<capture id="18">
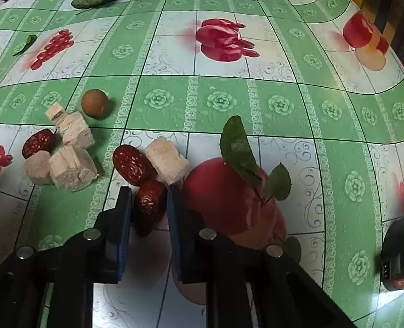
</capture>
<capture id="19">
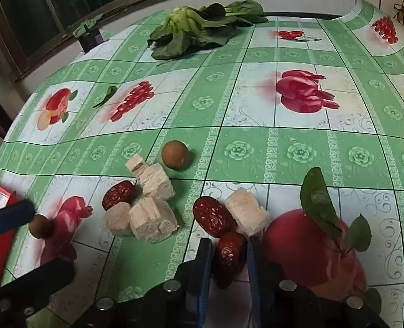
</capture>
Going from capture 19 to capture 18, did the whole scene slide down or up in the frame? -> up
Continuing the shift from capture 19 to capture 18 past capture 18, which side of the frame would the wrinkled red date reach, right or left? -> left
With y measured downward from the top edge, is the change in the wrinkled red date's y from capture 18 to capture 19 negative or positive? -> positive
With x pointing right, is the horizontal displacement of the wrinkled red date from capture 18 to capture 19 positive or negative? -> positive
